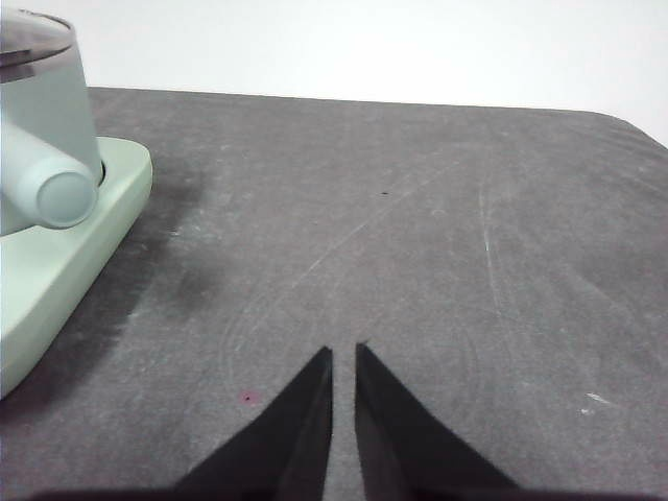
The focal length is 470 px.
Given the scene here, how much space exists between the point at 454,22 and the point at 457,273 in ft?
1.422

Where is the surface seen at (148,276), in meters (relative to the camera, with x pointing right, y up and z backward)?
(-0.134, -0.019, -0.326)

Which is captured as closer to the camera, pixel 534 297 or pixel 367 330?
pixel 367 330

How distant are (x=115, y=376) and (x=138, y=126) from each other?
383 mm

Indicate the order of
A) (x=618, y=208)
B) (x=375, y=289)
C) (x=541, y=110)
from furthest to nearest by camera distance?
(x=541, y=110)
(x=618, y=208)
(x=375, y=289)

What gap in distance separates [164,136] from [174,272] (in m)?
0.264

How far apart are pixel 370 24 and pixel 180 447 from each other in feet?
1.921

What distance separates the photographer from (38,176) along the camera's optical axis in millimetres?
187

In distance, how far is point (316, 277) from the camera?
1.110 ft

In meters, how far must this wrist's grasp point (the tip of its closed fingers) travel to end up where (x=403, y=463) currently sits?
0.052

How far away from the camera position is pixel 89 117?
11.95 inches

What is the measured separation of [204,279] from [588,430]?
250 millimetres

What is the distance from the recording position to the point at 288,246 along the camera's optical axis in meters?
0.368

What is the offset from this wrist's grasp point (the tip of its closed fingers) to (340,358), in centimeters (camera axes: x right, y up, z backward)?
(-0.2, -3.5, -15.3)

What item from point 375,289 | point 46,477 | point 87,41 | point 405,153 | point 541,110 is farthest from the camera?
point 541,110

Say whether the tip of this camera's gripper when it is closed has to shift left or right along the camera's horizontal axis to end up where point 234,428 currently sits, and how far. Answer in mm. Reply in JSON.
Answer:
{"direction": "left", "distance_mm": 54}

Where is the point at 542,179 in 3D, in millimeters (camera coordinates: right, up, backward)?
(215, 75, -508)

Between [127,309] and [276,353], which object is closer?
[276,353]

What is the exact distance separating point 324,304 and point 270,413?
0.749ft

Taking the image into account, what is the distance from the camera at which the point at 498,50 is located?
0.653 m

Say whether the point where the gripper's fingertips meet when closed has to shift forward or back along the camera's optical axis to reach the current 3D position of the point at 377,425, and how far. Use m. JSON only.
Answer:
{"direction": "back", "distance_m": 0.036}

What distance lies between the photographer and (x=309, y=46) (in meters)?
0.653

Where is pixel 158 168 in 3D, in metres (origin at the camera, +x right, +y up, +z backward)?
(-0.182, 0.079, -0.465)

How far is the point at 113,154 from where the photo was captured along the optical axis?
1.147ft

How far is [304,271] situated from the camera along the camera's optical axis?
0.343 metres

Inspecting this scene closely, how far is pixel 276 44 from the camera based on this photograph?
2.137ft
